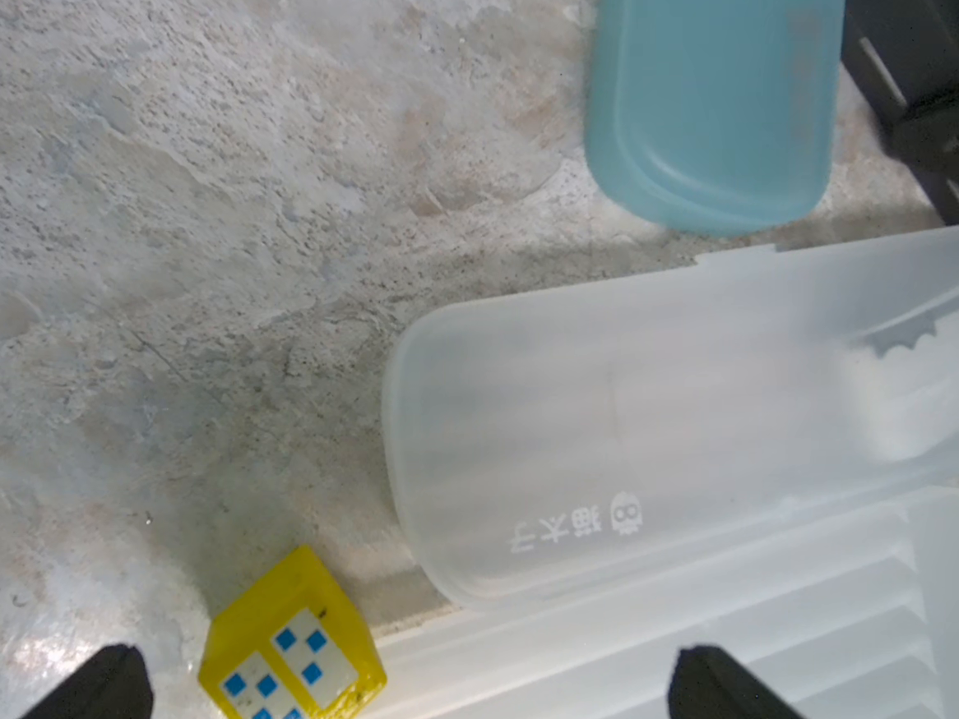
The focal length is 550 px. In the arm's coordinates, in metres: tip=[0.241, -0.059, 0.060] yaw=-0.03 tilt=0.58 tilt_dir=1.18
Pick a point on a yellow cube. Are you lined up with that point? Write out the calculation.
Yellow cube: pixel (290, 665)
Going straight down, the gripper lands at: (367, 572)
Offset right in the picture ≈ -0.021 m
Offset up in the picture ≈ -0.009 m
Picture right, in the arm's axes = (cos(yaw), sin(yaw)) = (cos(-0.03), sin(-0.03)) = (1.000, -0.030)
Picture up, in the arm's axes = (-sin(yaw), cos(yaw)) = (0.030, 1.000)
Move = offset right · picture right + offset up · picture up = -0.021 · (1.000, -0.030) + (-0.009) · (0.030, 1.000) = (-0.021, -0.008) m
New position = tip + move = (0.241, -0.059) + (-0.021, -0.008) = (0.220, -0.067) m
Length of the move = √((-0.021)² + (-0.008)²) = 0.022 m
Lined up (within 0.02 m)? 0.022 ≥ 0.02, so no
